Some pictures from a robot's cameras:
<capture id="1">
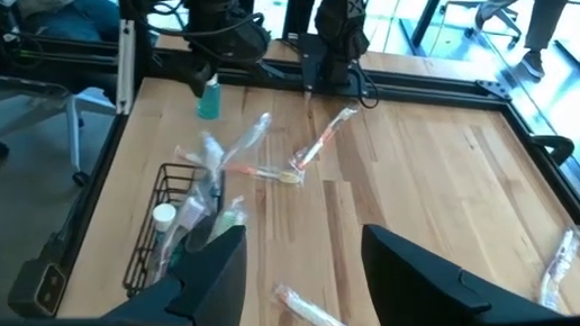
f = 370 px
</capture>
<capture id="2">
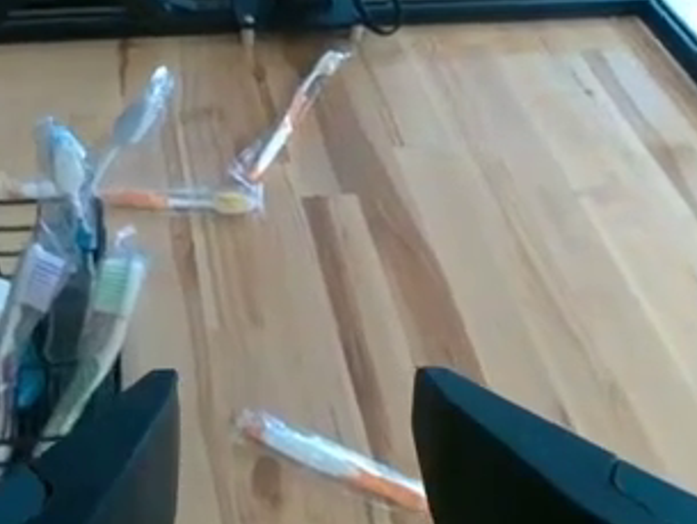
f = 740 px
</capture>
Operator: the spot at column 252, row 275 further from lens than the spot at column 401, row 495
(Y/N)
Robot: Y
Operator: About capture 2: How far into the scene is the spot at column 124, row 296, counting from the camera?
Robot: about 283mm
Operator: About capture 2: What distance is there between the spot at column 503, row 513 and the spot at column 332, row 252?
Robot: about 464mm
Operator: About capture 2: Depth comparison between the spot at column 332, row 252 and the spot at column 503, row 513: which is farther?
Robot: the spot at column 332, row 252
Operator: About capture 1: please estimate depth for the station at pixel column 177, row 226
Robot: about 291mm
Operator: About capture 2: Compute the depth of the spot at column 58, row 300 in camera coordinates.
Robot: about 376mm
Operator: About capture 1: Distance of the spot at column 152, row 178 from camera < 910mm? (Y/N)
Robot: Y
